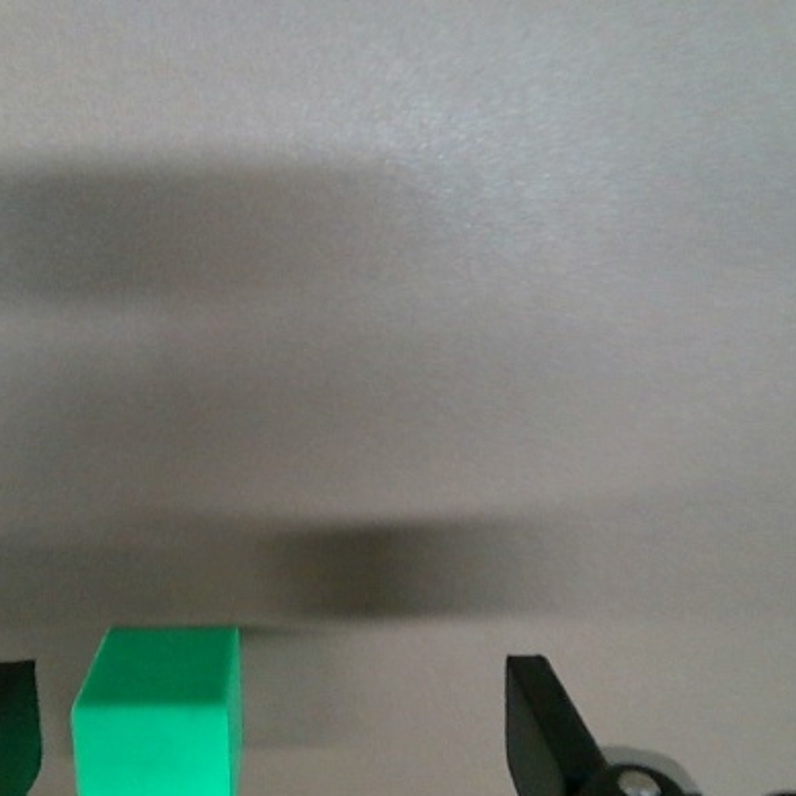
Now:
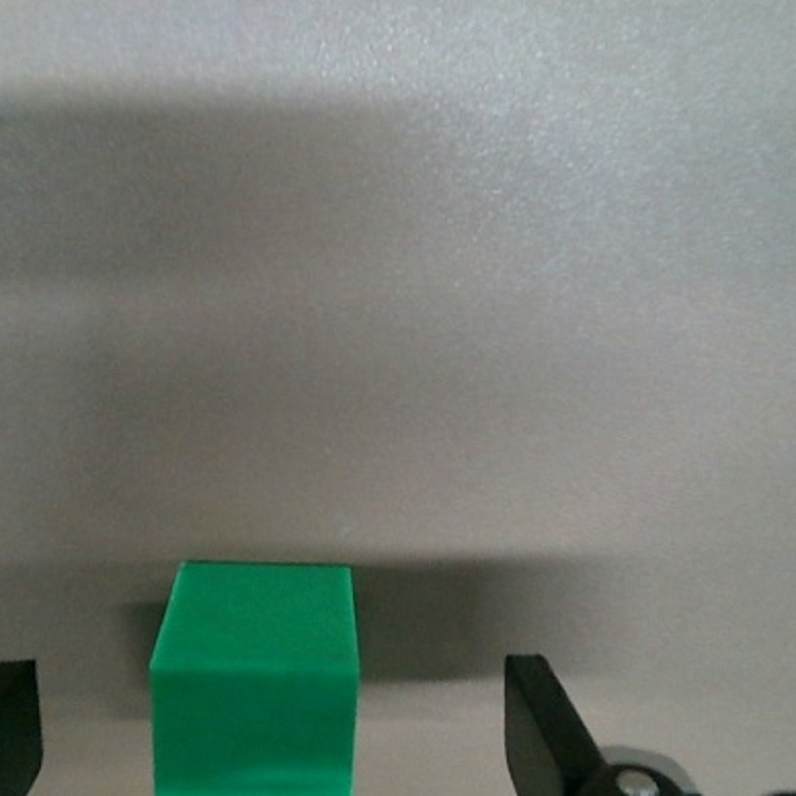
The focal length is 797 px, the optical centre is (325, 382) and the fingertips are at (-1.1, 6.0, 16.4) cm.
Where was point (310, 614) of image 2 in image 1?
[202, 668]
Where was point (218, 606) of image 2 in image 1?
[130, 663]
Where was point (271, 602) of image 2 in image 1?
[175, 654]
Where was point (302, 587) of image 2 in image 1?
[199, 647]
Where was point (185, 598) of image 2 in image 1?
[105, 656]
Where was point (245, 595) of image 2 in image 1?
[155, 651]
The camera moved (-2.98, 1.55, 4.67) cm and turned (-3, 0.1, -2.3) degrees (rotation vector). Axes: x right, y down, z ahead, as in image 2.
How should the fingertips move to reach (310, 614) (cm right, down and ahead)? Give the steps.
Same point in image 1: (202, 668)
Lens distortion: small
Corrected for the turn = (202, 668) rotated by (3, -0.1, 2.3) degrees = (192, 617)
Shift in x = 192 − 310 = -118 px
Pixels from centre = 192 − 325 = -133 px
Depth = (focal length × move right − pixels from centre × move ahead) / shift = (797 × (-2.98) − (-133) × 4.67) / (-118) = (-2375.06 − (-621.11)) / (-118) = -1753.95 / (-118) = 14.9 cm
Right of the camera = (x − centre x) × depth / focal length = (310 − 325) × 14.9 / 797 = -0.3 cm
Down from the camera = (y − centre y) × depth / focal length = (614 − 382) × 14.9 / 797 = 4.3 cm
Offset = (right, down, depth) − fingertips = (-0.3, 4.3, 14.9) − (-1.1, 6.0, 16.4) = (0.8, -1.7, -1.5) cm
Would the fingertips close on that exact spot? maybe
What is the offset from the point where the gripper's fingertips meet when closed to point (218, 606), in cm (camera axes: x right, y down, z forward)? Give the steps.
Same point in image 1: (130, 663)
Lens distortion: small
Corrected for the turn = (130, 663) rotated by (3, -0.1, 2.3) degrees = (122, 609)
Shift in x = 122 − 218 = -96 px
Pixels from centre = 122 − 325 = -203 px
Depth = (focal length × move right − pixels from centre × move ahead) / shift = (797 × (-2.98) − (-203) × 4.67) / (-96) = (-2375.06 − (-948.01)) / (-96) = -1427.05 / (-96) = 14.9 cm
Right of the camera = (x − centre x) × depth / focal length = (218 − 325) × 14.9 / 797 = -2.0 cm
Down from the camera = (y − centre y) × depth / focal length = (606 − 382) × 14.9 / 797 = 4.2 cm
Offset = (right, down, depth) − fingertips = (-2.0, 4.2, 14.9) − (-1.1, 6.0, 16.4) = (-0.9, -1.8, -1.5) cm
Would the fingertips close on that exact spot? no
